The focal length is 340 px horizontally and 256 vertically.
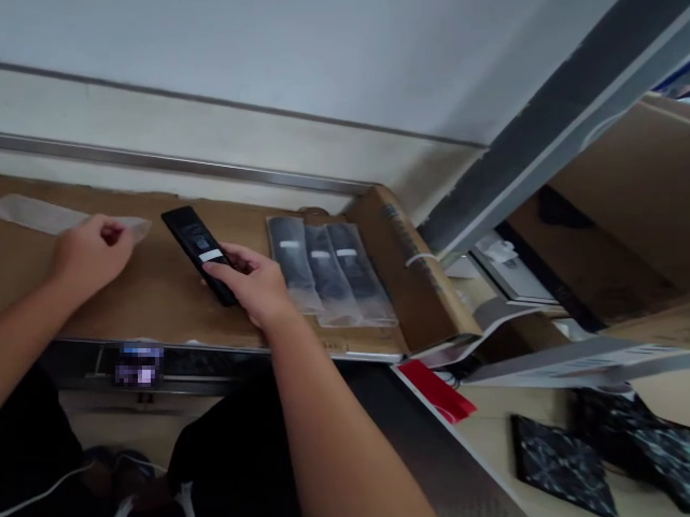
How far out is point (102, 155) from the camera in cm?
40.5

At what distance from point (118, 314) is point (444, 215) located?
1.452 ft

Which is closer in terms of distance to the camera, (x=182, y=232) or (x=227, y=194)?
(x=182, y=232)

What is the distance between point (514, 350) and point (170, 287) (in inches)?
52.04

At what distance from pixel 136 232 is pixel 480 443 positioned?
4.380ft

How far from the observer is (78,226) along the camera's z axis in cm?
29.3

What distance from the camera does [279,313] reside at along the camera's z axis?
342 millimetres

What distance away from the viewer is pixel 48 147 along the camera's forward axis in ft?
1.211

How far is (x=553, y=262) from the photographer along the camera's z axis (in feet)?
2.045

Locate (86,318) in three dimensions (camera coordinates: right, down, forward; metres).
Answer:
(-0.272, 0.089, 0.301)

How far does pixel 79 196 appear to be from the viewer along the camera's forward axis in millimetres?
440

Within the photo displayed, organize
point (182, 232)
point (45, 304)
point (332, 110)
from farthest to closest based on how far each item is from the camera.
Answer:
point (332, 110), point (182, 232), point (45, 304)

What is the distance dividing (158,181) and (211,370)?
1.508 feet

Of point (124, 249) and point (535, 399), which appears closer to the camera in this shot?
point (124, 249)

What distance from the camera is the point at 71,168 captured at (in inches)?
16.10

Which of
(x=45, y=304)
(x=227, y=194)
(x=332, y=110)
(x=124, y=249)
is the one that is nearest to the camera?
(x=45, y=304)

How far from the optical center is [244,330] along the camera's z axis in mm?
373

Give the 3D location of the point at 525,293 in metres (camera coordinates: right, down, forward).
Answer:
(0.237, 0.067, 0.602)

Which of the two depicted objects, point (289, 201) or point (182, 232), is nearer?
point (182, 232)

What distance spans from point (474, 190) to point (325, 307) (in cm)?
25.2

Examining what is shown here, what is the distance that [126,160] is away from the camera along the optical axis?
425mm

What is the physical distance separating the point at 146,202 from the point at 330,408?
0.463m

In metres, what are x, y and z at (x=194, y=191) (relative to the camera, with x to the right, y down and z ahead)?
(-0.236, -0.147, 0.511)
